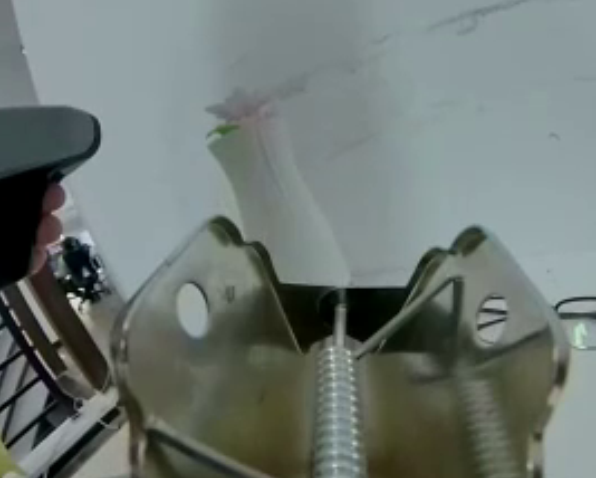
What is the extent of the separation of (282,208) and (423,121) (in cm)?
20.7

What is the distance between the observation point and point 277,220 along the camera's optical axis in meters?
0.313

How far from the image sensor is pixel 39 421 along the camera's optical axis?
1860mm

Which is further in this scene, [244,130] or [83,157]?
[244,130]

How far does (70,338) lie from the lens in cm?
184.2

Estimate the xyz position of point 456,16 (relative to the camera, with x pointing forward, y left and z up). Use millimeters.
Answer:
(312, -165, 247)

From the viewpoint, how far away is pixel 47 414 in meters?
1.881

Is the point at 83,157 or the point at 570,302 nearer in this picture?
the point at 83,157

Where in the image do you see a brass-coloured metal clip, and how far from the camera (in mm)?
(333,387), 96 mm

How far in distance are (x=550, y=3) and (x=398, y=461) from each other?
0.419 meters

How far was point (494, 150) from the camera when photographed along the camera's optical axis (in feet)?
1.122

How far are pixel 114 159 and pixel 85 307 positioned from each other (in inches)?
215.12

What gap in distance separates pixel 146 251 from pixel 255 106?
2.035 feet

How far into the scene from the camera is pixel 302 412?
98 millimetres

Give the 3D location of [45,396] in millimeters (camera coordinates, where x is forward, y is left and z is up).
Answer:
(2033, 1880, -1091)

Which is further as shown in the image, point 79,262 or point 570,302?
point 79,262

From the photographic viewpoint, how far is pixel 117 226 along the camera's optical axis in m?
0.830

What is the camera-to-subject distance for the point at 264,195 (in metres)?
0.308
